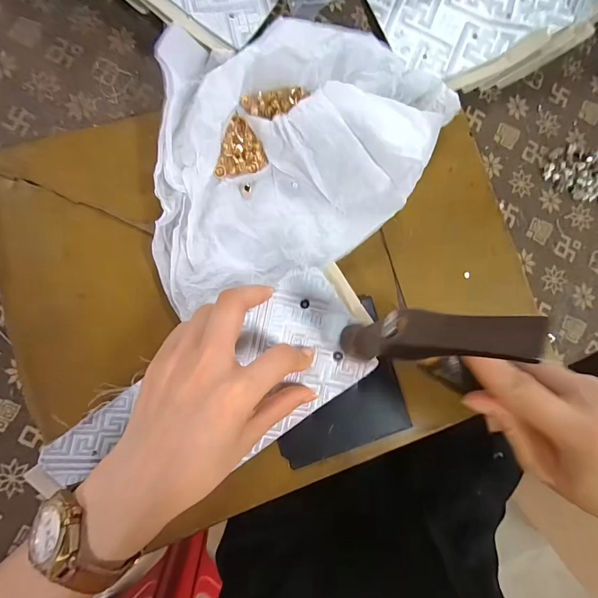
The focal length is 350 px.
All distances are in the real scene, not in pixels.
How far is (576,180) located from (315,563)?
0.500 metres

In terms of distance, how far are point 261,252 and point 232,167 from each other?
0.072 m

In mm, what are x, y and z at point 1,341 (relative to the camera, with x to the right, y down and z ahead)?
(-218, 31, 260)

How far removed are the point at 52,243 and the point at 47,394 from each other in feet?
0.357

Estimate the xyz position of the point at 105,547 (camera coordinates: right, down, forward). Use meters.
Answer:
(-0.102, 0.132, 0.187)

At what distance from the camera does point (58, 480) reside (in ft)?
0.744

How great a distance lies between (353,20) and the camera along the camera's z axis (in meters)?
0.326

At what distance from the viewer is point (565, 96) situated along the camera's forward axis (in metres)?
0.342

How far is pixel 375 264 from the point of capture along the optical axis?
29.7 centimetres

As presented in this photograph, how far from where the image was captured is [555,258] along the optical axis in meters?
0.326

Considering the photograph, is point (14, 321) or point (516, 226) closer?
point (14, 321)

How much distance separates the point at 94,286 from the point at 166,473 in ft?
0.484

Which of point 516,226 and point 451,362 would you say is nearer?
point 451,362

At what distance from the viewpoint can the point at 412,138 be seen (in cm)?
24.9

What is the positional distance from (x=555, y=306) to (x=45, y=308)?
42.2 cm

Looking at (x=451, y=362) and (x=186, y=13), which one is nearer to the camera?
(x=451, y=362)

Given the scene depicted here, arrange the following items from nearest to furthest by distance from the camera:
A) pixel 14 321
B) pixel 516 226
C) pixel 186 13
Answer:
pixel 14 321 < pixel 186 13 < pixel 516 226

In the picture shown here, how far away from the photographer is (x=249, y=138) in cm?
28.5

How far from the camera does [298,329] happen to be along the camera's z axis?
0.267 metres

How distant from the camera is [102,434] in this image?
233mm

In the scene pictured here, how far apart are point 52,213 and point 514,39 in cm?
40.8

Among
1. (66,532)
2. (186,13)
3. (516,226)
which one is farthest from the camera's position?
(516,226)

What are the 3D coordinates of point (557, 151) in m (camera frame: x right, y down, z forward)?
(0.243, -0.139, 0.334)
